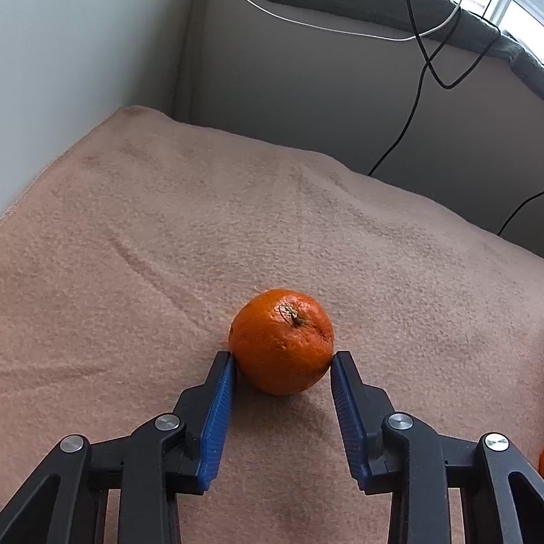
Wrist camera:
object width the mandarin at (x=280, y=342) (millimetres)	39
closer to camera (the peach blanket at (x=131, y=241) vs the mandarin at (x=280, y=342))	mandarin
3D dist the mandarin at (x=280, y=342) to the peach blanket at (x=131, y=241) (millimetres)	93
